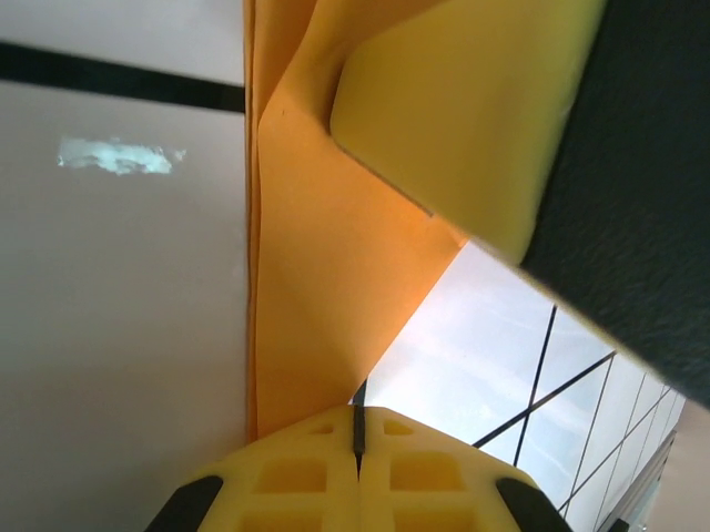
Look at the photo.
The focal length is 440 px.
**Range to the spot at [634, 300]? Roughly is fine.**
46 mm

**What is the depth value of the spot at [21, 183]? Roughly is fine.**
49 mm

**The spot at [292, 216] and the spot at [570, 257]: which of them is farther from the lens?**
the spot at [292, 216]

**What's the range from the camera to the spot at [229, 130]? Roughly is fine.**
63 mm

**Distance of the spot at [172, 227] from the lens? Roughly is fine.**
62 mm

